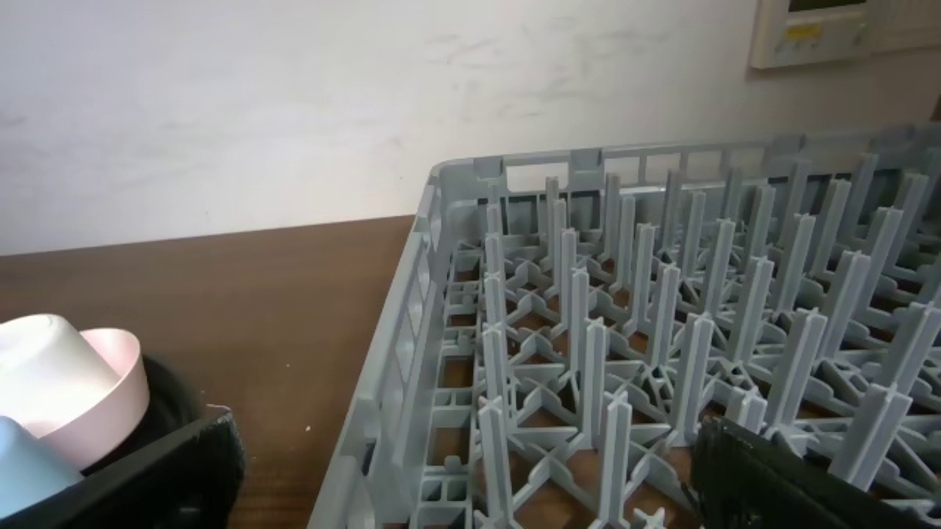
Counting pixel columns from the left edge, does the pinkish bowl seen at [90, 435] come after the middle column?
No.
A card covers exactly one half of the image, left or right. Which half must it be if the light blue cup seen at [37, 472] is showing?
Right.
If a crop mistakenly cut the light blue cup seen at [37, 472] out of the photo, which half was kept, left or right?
Right.
